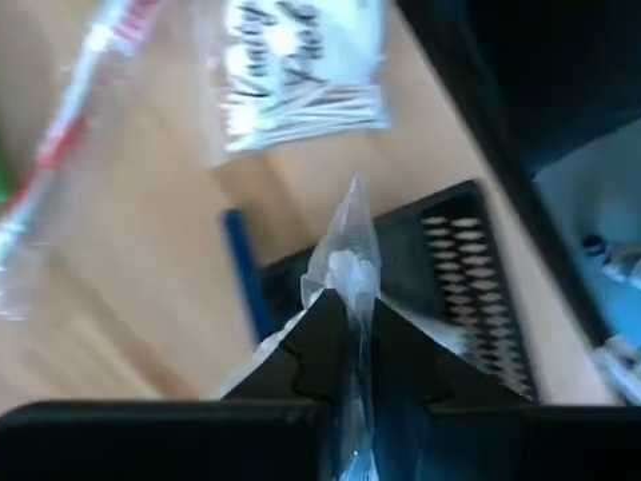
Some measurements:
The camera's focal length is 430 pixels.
the spot at <43, 366> ↔ the black tray at <465, 289> distance: 23.1 centimeters
nearest to cam (the spot at <54, 258>|the spot at <399, 107>): the spot at <54, 258>
distance camera to the black tray at <465, 289>: 24.5 centimeters
